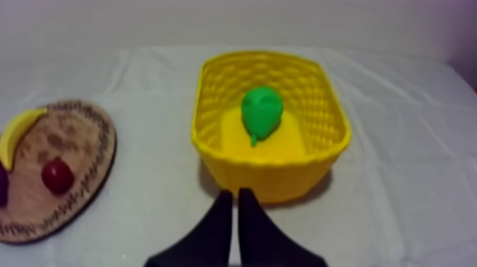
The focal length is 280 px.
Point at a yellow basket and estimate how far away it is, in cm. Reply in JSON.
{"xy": [216, 85], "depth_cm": 40.8}
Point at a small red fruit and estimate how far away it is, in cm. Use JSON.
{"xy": [57, 175], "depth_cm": 31.1}
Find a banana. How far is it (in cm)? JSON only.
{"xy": [15, 131], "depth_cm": 37.7}
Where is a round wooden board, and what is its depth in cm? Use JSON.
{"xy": [81, 153], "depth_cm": 38.3}
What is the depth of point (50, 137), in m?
0.41
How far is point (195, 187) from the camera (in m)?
0.35
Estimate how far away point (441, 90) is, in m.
0.56
